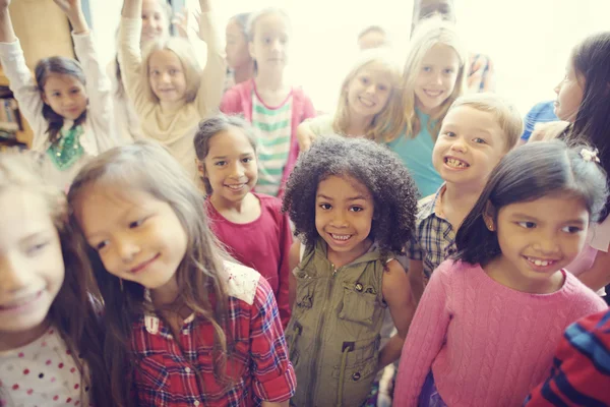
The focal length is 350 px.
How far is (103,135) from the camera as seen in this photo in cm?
146

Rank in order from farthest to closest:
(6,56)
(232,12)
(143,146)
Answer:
1. (232,12)
2. (6,56)
3. (143,146)

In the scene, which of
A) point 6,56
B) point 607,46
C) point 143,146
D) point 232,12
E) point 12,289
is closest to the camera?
point 12,289

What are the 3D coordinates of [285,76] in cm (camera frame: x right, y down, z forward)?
(-10, -61, 169)

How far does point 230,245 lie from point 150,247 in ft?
1.73

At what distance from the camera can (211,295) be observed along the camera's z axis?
74cm

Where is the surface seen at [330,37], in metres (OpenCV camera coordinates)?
(0.15, -0.98, 2.05)

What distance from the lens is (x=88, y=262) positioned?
0.66 m

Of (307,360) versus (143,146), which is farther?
(307,360)

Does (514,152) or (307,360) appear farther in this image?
(307,360)

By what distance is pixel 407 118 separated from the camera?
135cm

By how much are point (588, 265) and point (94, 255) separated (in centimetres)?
124

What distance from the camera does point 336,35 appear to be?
6.73 feet

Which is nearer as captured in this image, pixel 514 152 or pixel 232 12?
pixel 514 152

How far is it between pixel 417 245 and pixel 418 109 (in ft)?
1.94

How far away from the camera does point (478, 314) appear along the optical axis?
736 mm

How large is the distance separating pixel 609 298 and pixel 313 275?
3.89 ft

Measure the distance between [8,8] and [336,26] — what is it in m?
1.50

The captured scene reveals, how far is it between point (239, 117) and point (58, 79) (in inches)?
28.9

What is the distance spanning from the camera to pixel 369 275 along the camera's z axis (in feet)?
3.06

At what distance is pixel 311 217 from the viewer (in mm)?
1028

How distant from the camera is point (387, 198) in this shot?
0.94 meters

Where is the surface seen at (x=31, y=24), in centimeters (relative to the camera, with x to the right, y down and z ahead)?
(-102, -66, 129)
